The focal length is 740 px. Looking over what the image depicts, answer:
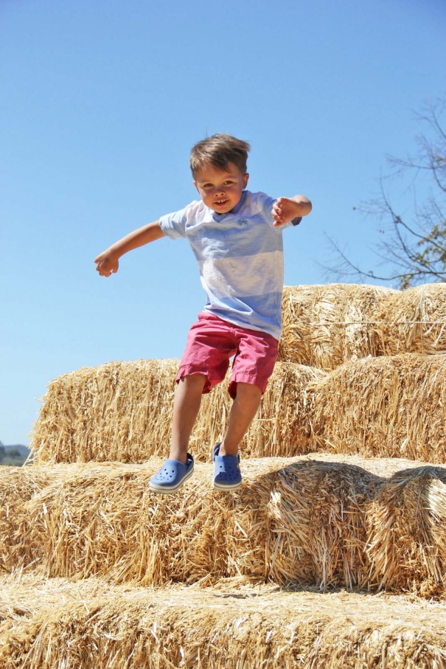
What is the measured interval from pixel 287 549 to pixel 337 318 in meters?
1.82

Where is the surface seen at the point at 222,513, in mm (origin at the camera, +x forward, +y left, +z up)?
(2865, 3, -698)

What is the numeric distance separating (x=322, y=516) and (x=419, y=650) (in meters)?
0.84

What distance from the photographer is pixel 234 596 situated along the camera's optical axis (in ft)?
8.51

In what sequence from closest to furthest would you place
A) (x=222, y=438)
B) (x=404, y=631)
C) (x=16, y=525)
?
(x=404, y=631)
(x=16, y=525)
(x=222, y=438)

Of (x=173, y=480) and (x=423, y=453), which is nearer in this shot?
(x=173, y=480)

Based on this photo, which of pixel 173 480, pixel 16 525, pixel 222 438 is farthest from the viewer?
pixel 222 438

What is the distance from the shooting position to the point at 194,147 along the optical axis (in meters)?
2.86

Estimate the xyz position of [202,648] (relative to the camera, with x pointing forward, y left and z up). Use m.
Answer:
(2.20, 0.06, -0.94)

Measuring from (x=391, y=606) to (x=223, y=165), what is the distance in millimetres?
1657

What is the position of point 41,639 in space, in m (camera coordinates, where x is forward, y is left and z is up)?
(2.37, 0.58, -0.98)

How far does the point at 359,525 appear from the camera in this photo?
271 centimetres

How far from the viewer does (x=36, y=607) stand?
98.1 inches

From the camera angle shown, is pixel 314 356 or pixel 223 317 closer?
pixel 223 317

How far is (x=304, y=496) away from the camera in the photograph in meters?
2.80

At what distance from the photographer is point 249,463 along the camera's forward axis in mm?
3094

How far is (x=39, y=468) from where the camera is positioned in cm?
379

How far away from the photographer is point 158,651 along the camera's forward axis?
224cm

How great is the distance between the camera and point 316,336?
4309 mm

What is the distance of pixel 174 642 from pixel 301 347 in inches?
92.1

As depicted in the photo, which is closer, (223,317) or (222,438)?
(223,317)

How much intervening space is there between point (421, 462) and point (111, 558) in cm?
146

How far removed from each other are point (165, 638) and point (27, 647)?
0.49 meters
